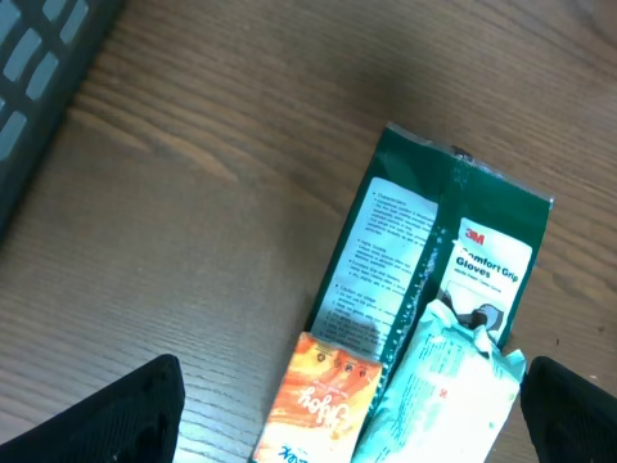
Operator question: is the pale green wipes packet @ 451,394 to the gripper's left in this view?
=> no
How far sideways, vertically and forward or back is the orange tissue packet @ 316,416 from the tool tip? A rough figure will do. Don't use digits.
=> left two centimetres, down twelve centimetres, forward nine centimetres
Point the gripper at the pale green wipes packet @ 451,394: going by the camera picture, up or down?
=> down
